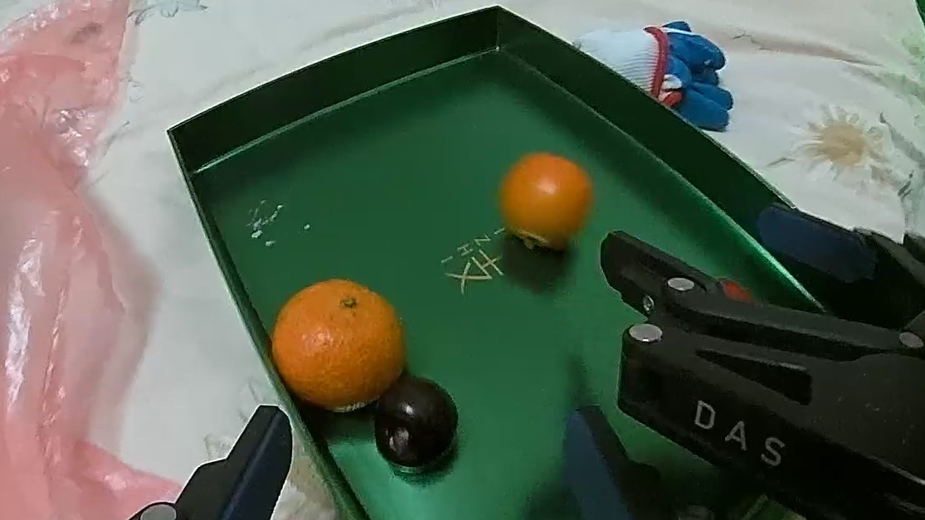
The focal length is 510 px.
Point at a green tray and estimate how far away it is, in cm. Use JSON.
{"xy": [363, 167], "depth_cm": 25.2}
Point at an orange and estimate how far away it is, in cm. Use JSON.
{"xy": [336, 339], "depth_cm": 15.3}
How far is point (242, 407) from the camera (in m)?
0.176
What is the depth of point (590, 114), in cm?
27.0
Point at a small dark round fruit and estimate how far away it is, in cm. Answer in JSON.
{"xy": [414, 414], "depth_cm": 15.2}
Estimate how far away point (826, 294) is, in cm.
18.2
